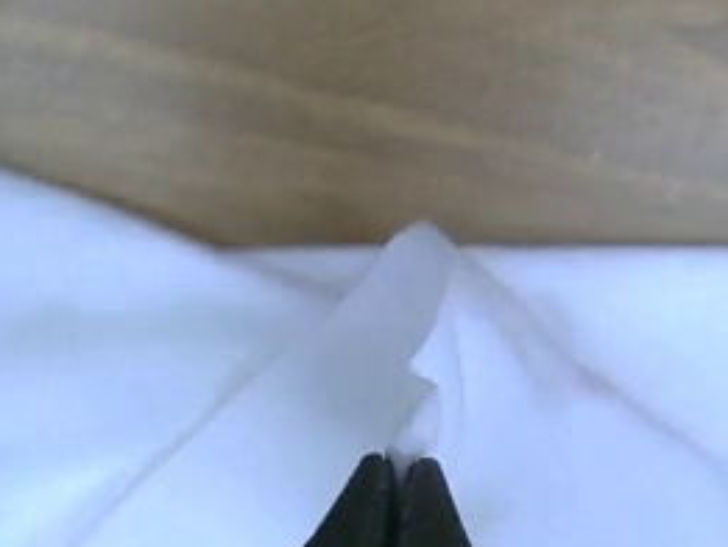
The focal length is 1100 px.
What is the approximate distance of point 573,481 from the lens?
213 mm

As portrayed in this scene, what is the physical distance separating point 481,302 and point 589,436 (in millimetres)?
36

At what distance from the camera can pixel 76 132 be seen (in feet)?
0.686

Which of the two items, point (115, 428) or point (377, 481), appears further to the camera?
point (115, 428)

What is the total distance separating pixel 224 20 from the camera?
0.207 m

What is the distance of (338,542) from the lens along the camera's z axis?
0.109m

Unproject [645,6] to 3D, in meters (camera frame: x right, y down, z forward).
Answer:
(0.055, -0.052, 0.213)

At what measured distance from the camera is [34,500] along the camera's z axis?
206 mm

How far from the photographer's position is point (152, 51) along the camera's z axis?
0.681 feet

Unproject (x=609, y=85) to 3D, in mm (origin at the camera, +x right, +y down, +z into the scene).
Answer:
(49, -37, 215)

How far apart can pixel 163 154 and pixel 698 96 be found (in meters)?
0.106

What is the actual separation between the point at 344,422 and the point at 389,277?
0.029m

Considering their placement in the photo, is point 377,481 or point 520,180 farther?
point 520,180

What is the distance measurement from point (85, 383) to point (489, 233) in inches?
3.25

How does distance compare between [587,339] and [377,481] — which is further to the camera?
[587,339]

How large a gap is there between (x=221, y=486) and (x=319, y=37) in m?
0.086

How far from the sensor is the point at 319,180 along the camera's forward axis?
8.43 inches

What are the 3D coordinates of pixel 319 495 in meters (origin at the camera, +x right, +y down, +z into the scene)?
(-0.008, 0.042, 0.207)

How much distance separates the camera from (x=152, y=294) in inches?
7.99

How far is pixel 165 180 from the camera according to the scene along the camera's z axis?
212mm
